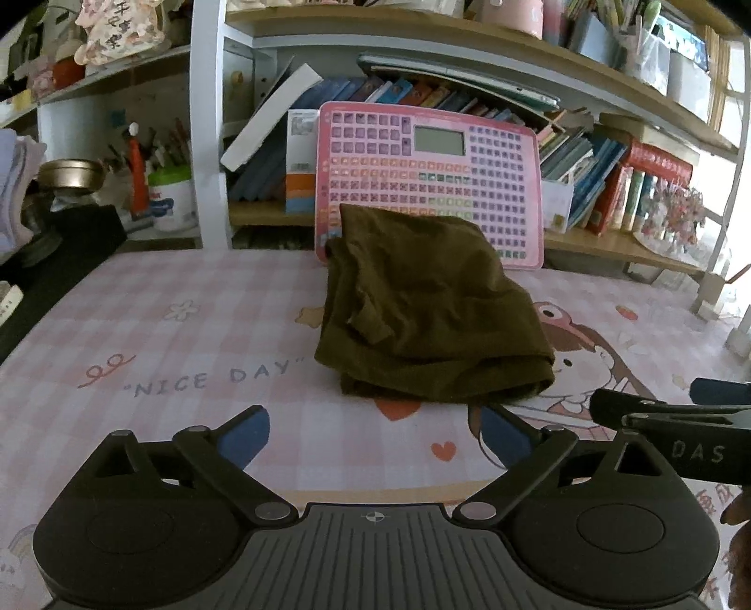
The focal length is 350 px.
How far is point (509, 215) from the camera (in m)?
0.43
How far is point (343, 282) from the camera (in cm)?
26.4
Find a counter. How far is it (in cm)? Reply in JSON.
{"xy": [188, 329], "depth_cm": 28.9}
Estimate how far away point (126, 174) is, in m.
0.49
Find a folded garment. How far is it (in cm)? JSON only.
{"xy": [432, 310], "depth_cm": 26.0}
